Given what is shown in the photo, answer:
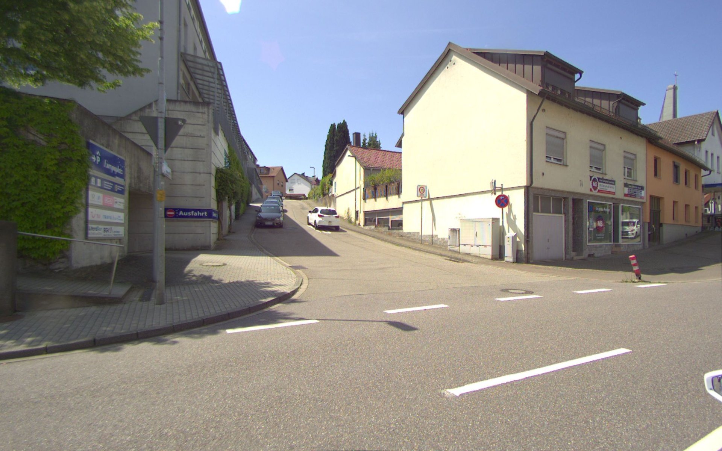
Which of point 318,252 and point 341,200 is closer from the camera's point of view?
point 318,252

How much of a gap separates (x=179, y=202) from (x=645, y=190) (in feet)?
87.3

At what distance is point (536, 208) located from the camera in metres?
16.8

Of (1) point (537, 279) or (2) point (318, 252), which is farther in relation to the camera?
(2) point (318, 252)

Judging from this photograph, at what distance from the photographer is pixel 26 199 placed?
25.5 ft

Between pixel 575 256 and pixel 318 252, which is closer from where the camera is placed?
pixel 318 252

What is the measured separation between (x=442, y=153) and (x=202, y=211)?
1227cm

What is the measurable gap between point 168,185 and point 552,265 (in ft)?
52.9

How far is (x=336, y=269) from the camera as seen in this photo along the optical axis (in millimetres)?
12028

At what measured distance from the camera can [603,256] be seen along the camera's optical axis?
59.8 ft

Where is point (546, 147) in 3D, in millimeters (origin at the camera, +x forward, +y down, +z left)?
(16756, -3518, -8268)

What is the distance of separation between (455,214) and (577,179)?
6061 mm

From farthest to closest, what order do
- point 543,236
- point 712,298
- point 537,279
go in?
point 543,236
point 537,279
point 712,298

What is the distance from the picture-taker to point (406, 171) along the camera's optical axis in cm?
2285

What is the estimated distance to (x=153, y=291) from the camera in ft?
27.1

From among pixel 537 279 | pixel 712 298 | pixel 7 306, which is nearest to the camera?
pixel 7 306

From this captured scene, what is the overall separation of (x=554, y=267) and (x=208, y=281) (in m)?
12.7

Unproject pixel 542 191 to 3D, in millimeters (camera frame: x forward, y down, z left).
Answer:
(16631, -1570, -8041)

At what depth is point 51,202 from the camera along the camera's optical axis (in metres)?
8.03

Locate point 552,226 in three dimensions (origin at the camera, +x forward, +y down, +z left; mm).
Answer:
(17524, -79, -8932)

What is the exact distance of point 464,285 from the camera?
1006 cm

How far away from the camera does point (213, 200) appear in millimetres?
17378

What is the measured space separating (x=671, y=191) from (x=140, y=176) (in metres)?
32.9
